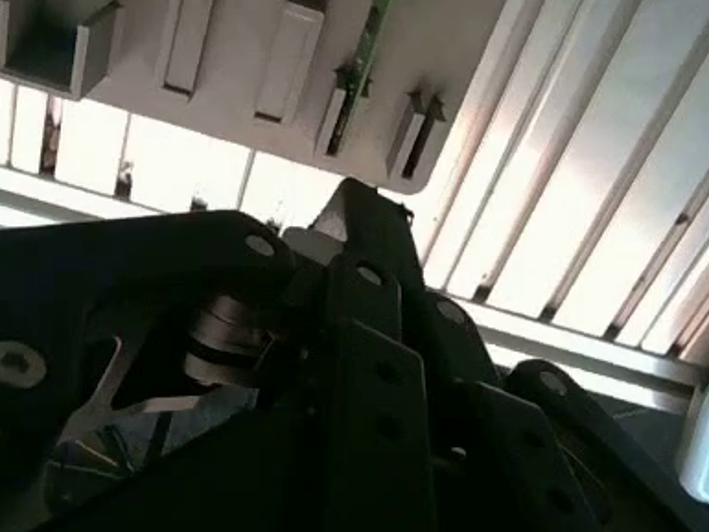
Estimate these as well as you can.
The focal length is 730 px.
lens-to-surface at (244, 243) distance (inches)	4.5
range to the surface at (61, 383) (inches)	2.9
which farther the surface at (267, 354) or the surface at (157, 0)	surface at (157, 0)
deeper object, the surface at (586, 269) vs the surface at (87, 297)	surface at (586, 269)
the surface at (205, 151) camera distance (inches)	14.2
